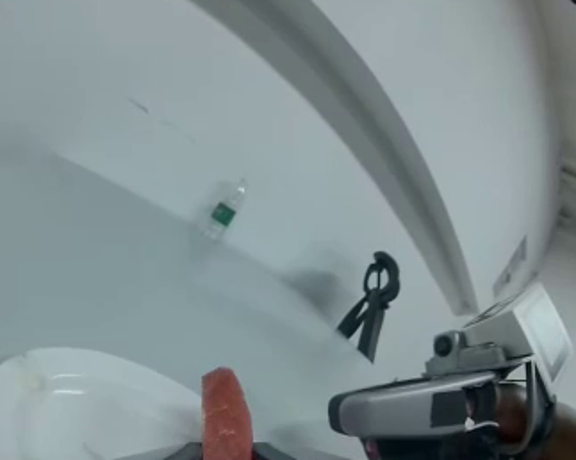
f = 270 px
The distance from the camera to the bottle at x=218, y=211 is 0.854 m.
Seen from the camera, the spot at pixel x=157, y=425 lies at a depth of 0.107 m.
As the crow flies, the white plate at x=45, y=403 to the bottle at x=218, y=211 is 0.804 m.
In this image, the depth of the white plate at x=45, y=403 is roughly 0.070 m.
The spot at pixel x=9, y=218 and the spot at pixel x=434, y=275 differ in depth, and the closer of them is the spot at pixel x=9, y=218.
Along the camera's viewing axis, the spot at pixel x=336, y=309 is 1.358 m out.
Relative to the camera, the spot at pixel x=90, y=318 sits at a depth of 0.154 m.
